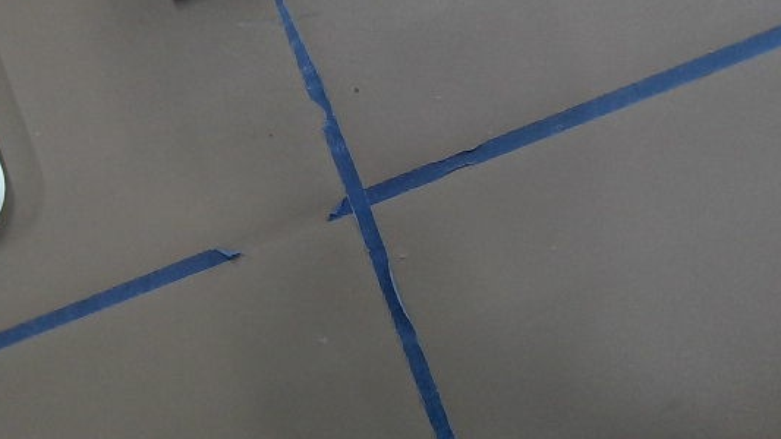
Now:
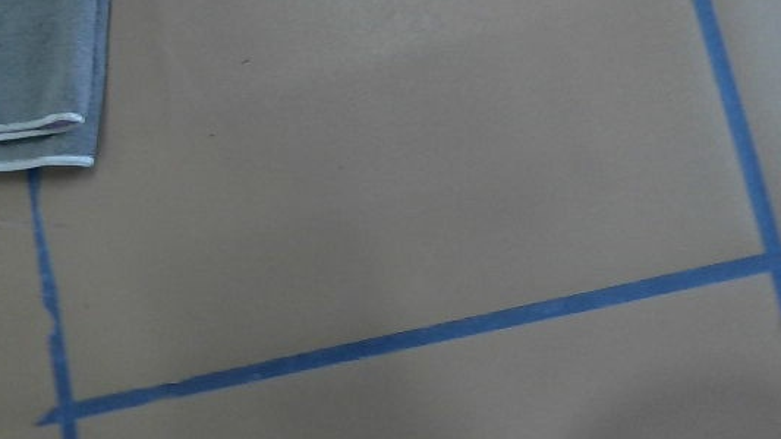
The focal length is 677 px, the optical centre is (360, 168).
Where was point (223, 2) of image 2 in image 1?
out of view
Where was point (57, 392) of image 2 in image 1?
[344, 182]
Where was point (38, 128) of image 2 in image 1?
out of view
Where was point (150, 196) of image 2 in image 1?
out of view
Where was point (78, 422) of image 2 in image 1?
[373, 207]
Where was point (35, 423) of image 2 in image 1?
[328, 217]
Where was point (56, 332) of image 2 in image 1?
[330, 123]
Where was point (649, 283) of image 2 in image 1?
out of view
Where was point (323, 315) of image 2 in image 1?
[620, 48]
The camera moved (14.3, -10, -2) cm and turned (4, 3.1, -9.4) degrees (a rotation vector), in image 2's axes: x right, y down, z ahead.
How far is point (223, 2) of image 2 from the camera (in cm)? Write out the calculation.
In image 1: out of view, so can't triangulate
Estimated depth ≈ 41.2 cm
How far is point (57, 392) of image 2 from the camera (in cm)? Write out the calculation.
In image 1: (344, 182)
Lens distortion: small
With the camera's turn undone = (344, 182) rotated by (-4, -3.1, 9.4) degrees = (301, 223)
Disparity in x = 301 - 57 = 244 px
Pixels from centre = 301 - 360 = -59 px
Depth = (focal length · move right - pixels from centre · move ahead) / disparity = (677 · 14.3 - (-59) · (-2)) / 244 = (9681.1 - 118) / 244 = 9563.1 / 244 = 39.2 cm
